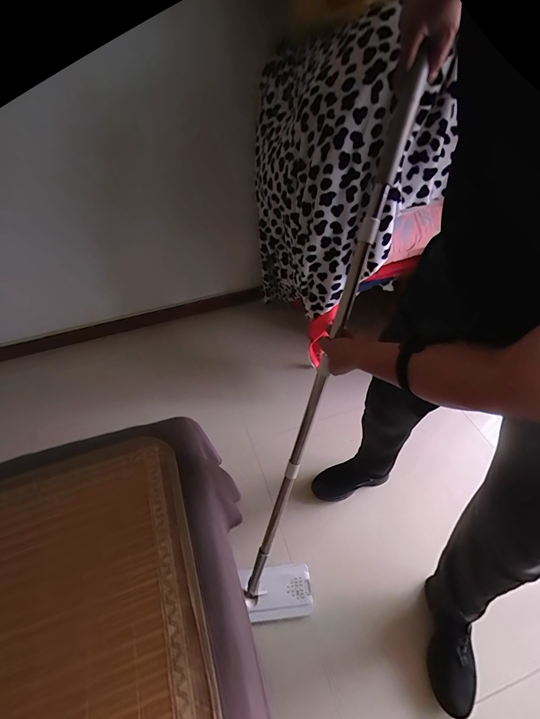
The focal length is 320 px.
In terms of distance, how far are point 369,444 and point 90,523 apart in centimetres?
73.0

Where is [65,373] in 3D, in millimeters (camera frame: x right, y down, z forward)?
(-1039, 72, 1634)

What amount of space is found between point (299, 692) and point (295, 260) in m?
1.10

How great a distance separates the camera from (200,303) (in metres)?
1.59

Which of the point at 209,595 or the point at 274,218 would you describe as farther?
the point at 274,218

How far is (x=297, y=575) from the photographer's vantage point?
0.88 m

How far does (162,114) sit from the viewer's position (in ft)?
1.96

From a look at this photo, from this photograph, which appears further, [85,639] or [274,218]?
[274,218]

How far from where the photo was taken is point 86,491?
56.4 centimetres

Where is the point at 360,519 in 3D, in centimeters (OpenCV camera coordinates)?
(27.6, 49.1, 98.7)

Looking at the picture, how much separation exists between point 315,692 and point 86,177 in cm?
111.7

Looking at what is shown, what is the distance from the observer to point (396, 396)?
628mm

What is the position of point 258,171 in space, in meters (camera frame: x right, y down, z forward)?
(-0.034, -0.572, 0.980)

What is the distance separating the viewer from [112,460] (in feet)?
1.99

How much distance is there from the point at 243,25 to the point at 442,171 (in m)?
0.64

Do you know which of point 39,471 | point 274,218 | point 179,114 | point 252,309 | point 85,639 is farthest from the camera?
point 252,309

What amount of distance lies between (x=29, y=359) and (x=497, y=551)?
1778mm

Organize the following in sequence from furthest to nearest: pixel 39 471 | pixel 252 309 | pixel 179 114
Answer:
pixel 252 309 > pixel 179 114 > pixel 39 471

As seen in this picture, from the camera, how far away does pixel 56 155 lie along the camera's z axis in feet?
1.01

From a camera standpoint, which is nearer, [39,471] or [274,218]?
[39,471]

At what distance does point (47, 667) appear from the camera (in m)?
0.41

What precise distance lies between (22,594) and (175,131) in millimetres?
876

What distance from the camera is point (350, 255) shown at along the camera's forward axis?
868mm
